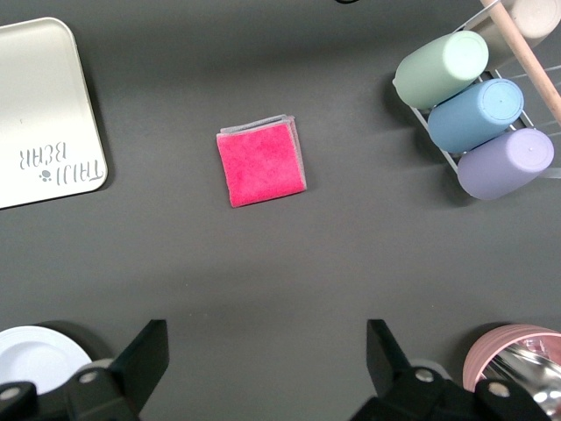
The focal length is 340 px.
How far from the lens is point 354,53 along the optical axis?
515mm

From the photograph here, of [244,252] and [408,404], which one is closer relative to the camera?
[408,404]

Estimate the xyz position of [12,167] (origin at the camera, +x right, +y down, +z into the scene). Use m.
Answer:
(-0.442, -0.072, 0.549)

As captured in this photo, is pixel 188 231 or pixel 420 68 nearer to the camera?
pixel 420 68

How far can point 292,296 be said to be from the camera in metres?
0.563

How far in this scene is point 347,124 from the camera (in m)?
0.528

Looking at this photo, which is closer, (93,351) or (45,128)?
(45,128)

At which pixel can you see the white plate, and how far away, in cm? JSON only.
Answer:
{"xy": [35, 356], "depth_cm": 58.0}

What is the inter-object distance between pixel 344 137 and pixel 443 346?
1.266 ft

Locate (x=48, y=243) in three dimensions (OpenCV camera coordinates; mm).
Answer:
(-394, 53, 565)

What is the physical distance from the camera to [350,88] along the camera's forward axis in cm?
52.2

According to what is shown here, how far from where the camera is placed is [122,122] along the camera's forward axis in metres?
0.537

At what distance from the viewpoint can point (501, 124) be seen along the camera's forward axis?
1.230 feet

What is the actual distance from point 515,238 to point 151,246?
1.951ft

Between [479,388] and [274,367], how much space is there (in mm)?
530

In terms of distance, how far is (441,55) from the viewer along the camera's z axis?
36.7 centimetres

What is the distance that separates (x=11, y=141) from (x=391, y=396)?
26.37 inches

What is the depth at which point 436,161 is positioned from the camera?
1.746 feet
